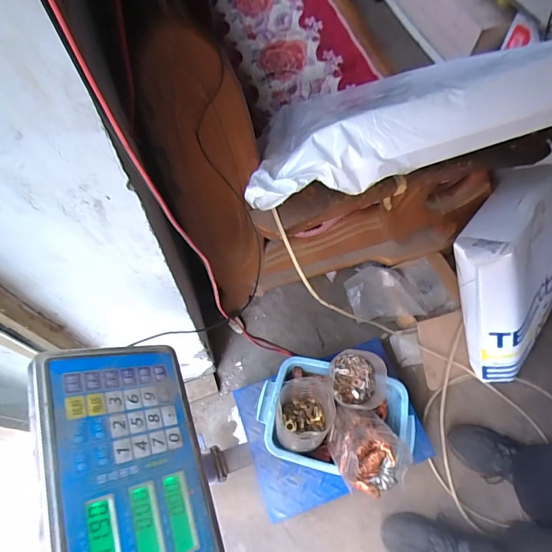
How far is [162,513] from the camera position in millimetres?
350

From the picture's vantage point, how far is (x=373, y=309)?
1.01 m

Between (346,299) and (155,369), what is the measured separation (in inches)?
29.69

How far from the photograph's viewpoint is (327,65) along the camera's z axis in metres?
1.08

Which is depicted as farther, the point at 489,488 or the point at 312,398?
the point at 489,488

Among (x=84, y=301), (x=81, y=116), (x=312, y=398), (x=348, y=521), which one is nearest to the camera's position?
(x=81, y=116)

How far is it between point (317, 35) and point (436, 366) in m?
0.97

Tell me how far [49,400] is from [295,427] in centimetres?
48.7

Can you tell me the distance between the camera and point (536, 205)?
2.600ft

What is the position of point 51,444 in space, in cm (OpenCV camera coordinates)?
(-18.7, 13.9, 32.1)

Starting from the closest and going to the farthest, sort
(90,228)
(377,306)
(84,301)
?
(90,228), (84,301), (377,306)

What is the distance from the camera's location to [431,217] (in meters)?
0.92

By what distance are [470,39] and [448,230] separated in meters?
0.86

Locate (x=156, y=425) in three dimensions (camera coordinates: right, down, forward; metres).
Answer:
(-0.119, 0.148, 0.385)

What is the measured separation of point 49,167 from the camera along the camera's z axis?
1.020 feet

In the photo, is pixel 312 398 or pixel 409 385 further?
pixel 409 385

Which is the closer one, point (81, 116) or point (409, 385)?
point (81, 116)

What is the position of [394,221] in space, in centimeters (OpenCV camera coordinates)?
(26.0, -11.9, 84.8)

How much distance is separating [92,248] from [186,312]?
22.6 centimetres

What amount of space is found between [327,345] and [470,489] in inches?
17.93

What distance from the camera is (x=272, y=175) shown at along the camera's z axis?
0.51m

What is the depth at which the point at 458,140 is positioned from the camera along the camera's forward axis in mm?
514

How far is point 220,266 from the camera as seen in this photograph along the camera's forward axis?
0.85 meters
